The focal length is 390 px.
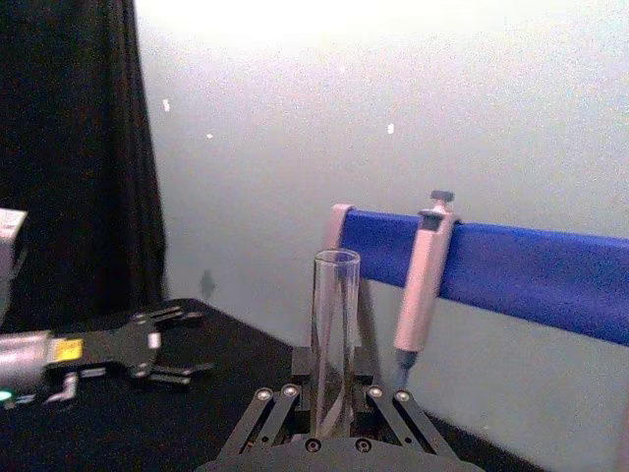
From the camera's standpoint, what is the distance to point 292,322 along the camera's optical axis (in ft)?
2.238

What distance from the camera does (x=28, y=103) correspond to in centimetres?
84.6

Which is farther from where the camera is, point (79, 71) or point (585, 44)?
point (79, 71)

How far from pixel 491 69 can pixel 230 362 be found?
0.541 m

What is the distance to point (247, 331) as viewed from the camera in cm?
73.4

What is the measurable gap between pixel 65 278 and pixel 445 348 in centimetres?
89.3

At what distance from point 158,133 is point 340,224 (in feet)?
2.335

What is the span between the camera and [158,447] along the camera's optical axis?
1.427 feet

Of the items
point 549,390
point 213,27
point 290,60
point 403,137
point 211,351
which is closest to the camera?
point 549,390

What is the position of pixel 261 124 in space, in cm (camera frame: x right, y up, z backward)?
(-8.6, 19.3, -66.6)

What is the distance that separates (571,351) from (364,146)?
333 mm

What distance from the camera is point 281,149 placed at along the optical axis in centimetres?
64.1

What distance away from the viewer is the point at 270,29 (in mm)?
618

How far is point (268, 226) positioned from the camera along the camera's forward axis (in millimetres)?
694

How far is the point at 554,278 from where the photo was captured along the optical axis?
272 millimetres

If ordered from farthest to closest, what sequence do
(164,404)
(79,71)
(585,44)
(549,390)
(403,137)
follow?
(79,71) → (164,404) → (403,137) → (549,390) → (585,44)

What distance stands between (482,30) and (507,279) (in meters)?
0.266

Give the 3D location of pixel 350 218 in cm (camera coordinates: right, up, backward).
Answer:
(4.1, 1.9, -41.4)

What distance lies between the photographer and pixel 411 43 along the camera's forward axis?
453 mm

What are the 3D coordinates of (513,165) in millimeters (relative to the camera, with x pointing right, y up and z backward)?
(205, 72, -392)

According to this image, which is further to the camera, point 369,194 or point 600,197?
point 369,194

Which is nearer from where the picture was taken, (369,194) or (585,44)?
(585,44)

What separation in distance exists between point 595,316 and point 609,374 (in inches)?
6.24
